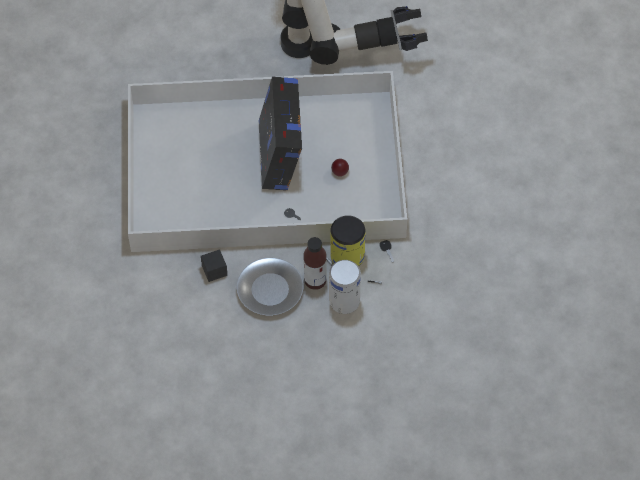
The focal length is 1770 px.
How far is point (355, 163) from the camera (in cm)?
395.9
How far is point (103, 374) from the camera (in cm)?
368.7
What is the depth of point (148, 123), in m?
4.021
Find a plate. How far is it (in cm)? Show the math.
Position in the image: (270, 286)
Edges: (237, 286), (302, 286)
Apparent size = 302 − 237 = 65 px
Actual size ≈ 13.9 cm
Distance from the camera = focal length × actual size ÷ apparent size = 1770 × 13.9 ÷ 65 = 378.5 cm
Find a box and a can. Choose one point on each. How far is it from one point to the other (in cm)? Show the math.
Box: pixel (280, 133), depth ≈ 379.5 cm
Can: pixel (348, 239), depth ≈ 372.8 cm
Offset in the image plane ≈ 27.0 cm
Depth offset = 379.5 − 372.8 = 6.7 cm
Straight-line distance = √(offset in the image plane² + depth offset²) = √(27.0² + 6.7²) = 27.8 cm
